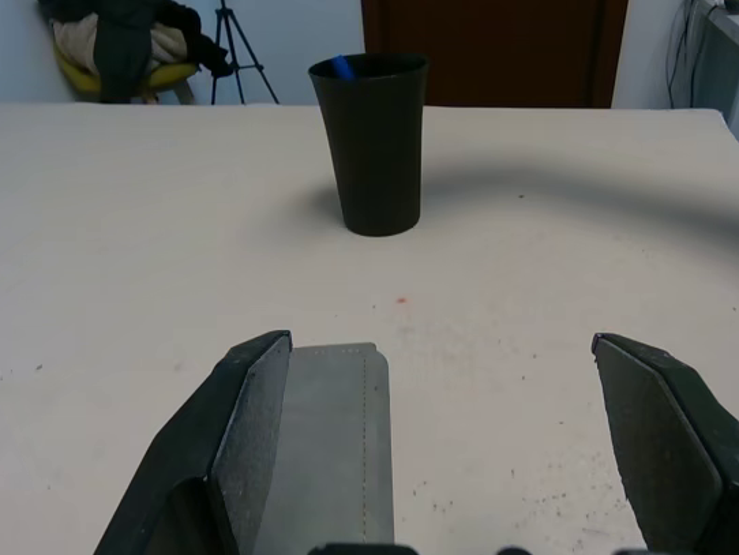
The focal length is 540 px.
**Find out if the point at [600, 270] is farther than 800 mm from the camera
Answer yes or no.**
no

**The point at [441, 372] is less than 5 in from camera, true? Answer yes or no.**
no

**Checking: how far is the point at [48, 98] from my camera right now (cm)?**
About 161.7 cm from the camera.

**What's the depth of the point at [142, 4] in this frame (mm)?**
1465 mm or so.

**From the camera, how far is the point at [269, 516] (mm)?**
The camera is 185 mm from the point at [269, 516].

